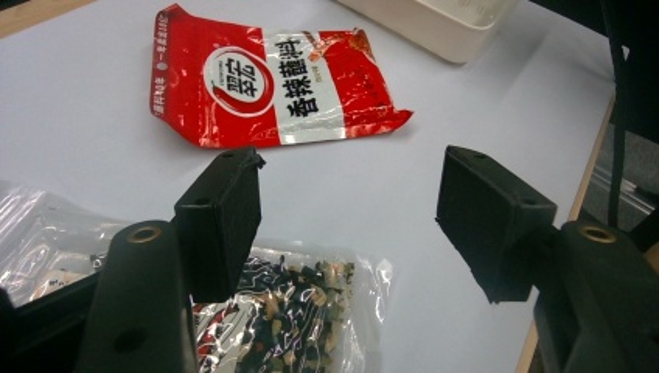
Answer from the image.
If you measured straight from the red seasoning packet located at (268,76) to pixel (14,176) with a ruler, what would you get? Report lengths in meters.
0.211
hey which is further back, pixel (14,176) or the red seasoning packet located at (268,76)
red seasoning packet located at (268,76)
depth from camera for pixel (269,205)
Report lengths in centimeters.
25.6
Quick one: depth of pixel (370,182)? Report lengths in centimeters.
28.0
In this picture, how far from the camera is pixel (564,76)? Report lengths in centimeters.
39.4
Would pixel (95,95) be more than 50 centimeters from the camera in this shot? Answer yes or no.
no
